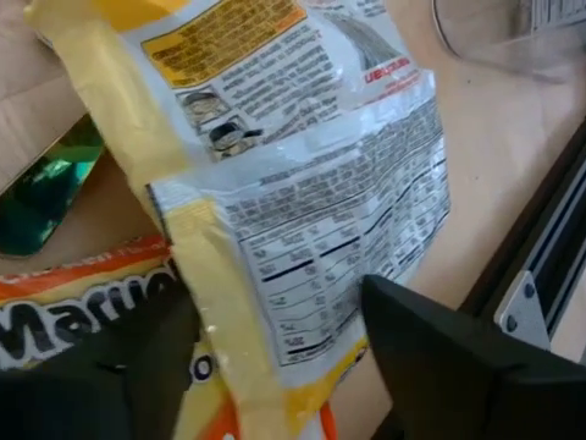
Query: If this photo were flipped vertically, would the orange wrapper appear on the right or left side of the gripper?
Result: left
Query: Relative to the orange wrapper, is steering to the right a move toward or away from it?
Result: away from
Query: Which border of the image, left or right, is nearer to the green bowl located at x=37, y=198?
Result: left
